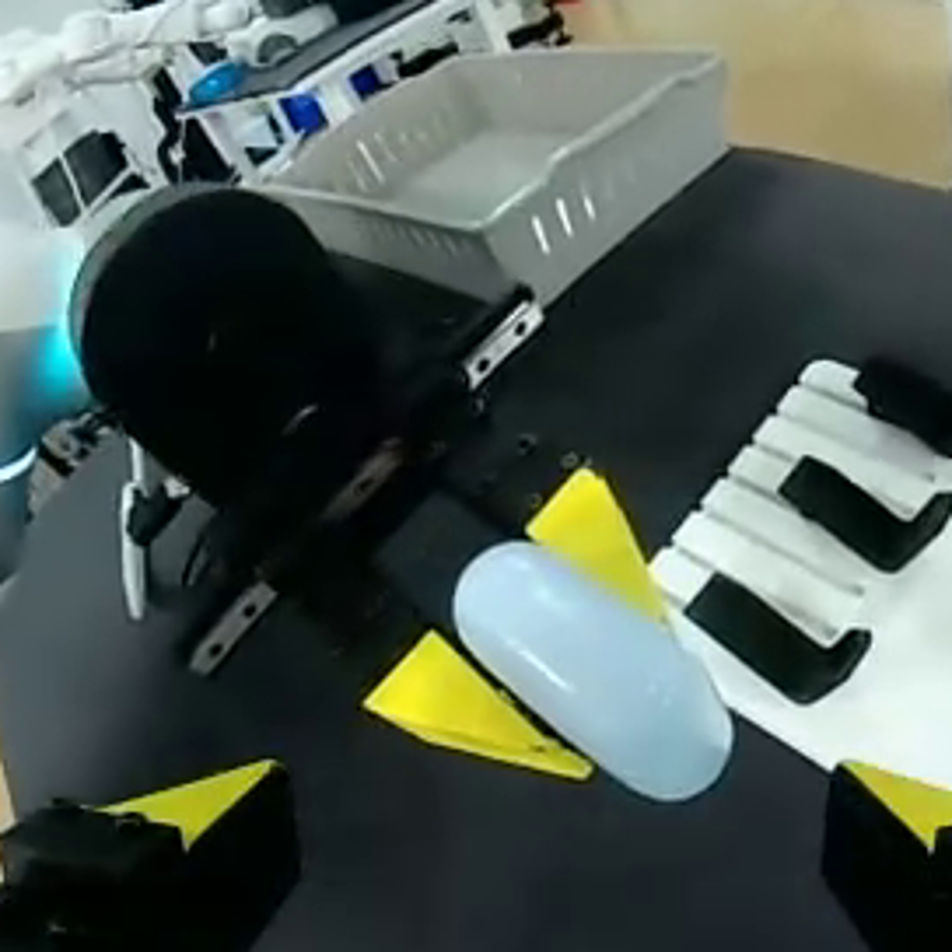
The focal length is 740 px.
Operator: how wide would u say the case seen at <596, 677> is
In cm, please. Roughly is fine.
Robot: 2 centimetres.
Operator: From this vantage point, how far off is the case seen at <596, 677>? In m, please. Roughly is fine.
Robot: 0.11 metres.
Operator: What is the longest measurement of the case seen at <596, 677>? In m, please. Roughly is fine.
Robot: 0.06 metres.
